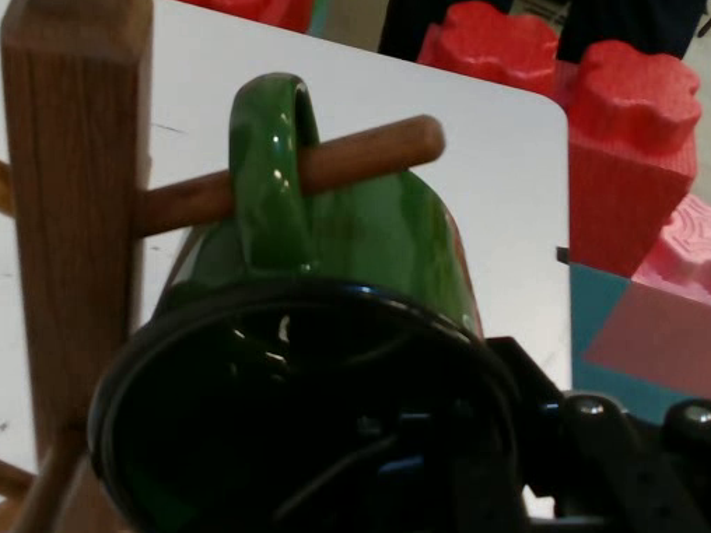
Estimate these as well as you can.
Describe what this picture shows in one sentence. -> A green mug with a dark inside hangs by its handle on a wooden peg above a white table, with a black gripper at its rim and red and pink blocks in the background.
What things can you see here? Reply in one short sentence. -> I can see a green mug, a wooden stand with pegs, a white table, red and pink blocks, and part of a black gripper.
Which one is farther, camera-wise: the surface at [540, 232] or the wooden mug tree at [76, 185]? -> surface at [540, 232]
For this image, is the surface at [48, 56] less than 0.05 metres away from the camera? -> Nope.
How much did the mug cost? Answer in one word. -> Unknown
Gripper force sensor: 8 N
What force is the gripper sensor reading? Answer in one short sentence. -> The gripper force sensor reads 8 N.
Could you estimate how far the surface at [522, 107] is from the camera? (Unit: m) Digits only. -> 0.679
